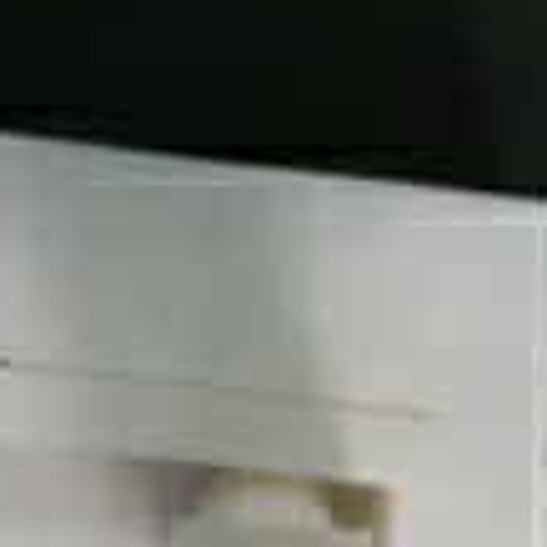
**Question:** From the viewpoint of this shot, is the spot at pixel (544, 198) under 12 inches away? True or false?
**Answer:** true

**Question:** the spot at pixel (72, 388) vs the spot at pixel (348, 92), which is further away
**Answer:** spot at pixel (348, 92)

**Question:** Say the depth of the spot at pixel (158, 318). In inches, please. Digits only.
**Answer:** 4.8

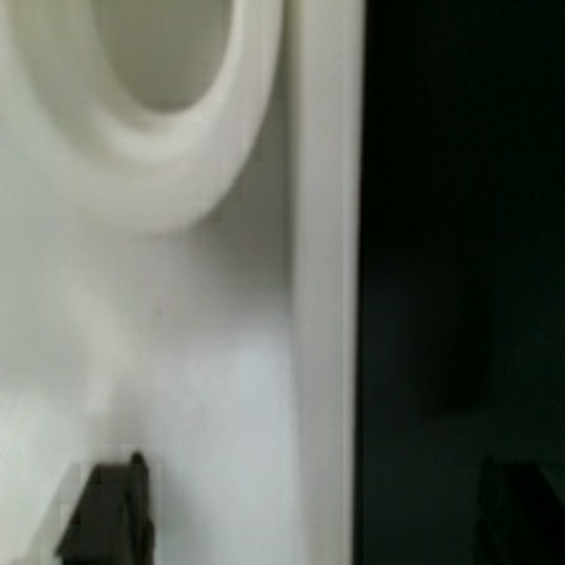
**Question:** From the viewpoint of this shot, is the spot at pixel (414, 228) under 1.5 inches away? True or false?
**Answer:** false

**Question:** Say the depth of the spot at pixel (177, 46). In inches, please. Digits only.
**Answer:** 2.8

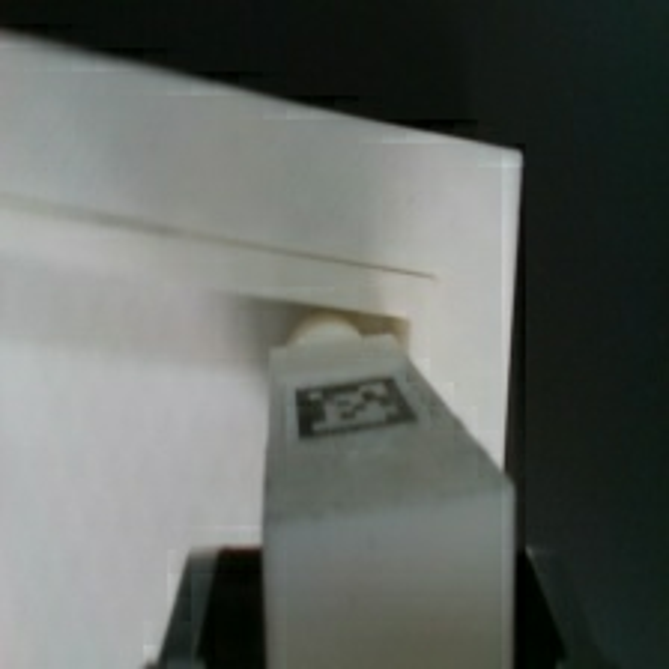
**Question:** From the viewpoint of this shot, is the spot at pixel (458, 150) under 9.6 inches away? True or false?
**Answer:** true

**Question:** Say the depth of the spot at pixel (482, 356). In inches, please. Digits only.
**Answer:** 4.8

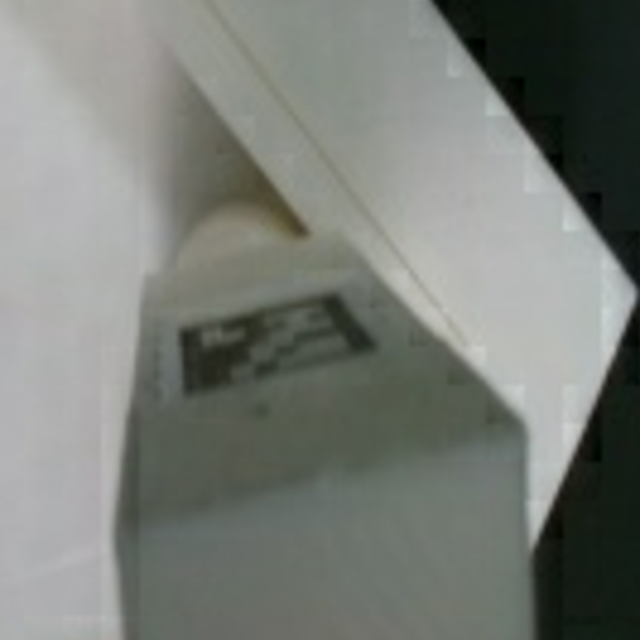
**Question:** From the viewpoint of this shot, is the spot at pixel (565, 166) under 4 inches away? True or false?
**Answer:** false

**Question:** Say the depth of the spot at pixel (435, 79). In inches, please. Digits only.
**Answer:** 4.6

